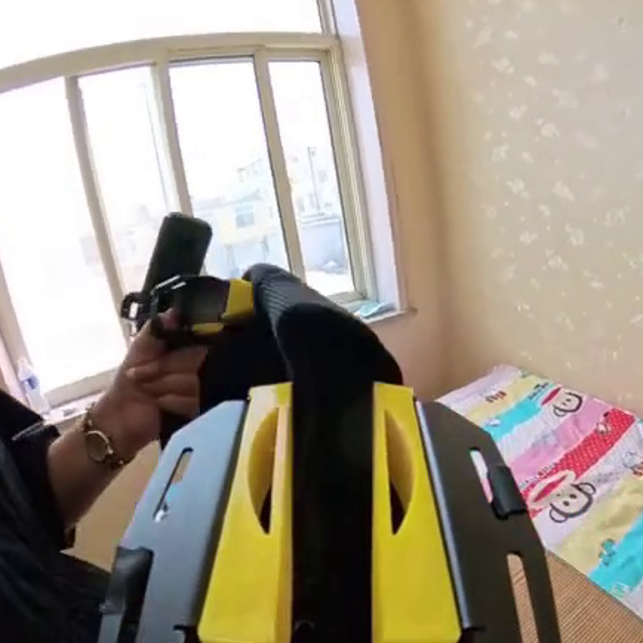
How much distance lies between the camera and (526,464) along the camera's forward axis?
1468 mm

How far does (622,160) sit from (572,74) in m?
0.448

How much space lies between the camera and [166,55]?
1.936 meters

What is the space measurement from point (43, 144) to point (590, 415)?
297.0 cm

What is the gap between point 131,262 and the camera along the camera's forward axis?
2.094 m

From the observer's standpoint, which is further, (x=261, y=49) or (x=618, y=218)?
(x=261, y=49)

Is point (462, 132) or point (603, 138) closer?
point (603, 138)

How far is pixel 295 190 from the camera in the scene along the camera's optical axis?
2.450 meters

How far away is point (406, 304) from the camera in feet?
8.330

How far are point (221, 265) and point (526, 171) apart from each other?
168.2cm

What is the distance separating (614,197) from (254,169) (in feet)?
5.984

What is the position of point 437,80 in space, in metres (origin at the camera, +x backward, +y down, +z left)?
(-2.210, -1.420, -0.663)

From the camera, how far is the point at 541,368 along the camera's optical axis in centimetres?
207.8

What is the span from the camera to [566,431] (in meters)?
1.604

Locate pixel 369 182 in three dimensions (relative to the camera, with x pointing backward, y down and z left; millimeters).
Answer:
(-2479, -842, -288)

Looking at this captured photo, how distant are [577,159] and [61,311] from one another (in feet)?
8.473

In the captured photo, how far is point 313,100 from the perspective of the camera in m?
2.404

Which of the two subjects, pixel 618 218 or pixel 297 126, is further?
pixel 297 126

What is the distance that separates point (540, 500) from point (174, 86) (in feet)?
8.489

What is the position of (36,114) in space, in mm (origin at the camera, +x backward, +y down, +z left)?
(-1729, -1119, 1419)

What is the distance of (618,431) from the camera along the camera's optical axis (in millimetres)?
1518
